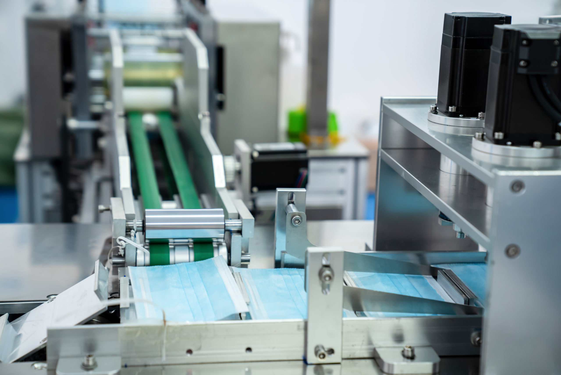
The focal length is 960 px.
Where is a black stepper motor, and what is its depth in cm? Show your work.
Position in the image: (466, 61)
Edge pixels: (455, 116), (474, 12)
Apparent size = √((474 - 455)² + (116 - 12)²) = 106 px
True size ≈ 10.0 cm
Depth = focal length · true size / apparent size = 960 · 10.0 / 106 = 90.6 cm
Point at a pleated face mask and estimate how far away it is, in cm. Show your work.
Position in the image: (188, 291)
Edge pixels: (133, 289), (240, 293)
Apparent size = √((240 - 133)² + (293 - 289)²) = 107 px
True size ≈ 9.9 cm
Depth = focal length · true size / apparent size = 960 · 9.9 / 107 = 88.8 cm
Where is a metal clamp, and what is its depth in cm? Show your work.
Position in the image: (324, 305)
Edge pixels: (324, 247), (324, 362)
Apparent size = 362 - 247 = 115 px
True size ≈ 9.6 cm
Depth = focal length · true size / apparent size = 960 · 9.6 / 115 = 80.1 cm
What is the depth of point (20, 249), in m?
1.088
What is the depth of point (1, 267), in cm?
103.0
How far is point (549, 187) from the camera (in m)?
0.740
